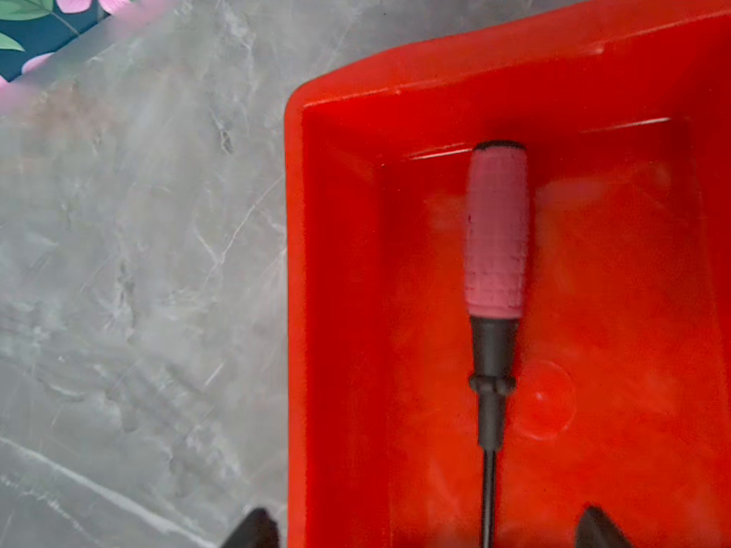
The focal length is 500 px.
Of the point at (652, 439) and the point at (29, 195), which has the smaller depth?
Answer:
point at (652, 439)
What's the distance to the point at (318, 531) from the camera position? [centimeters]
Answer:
14.5
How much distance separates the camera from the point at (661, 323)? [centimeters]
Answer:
15.6
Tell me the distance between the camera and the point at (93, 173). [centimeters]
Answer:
28.4
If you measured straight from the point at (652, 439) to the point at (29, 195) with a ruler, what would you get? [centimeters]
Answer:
33.2
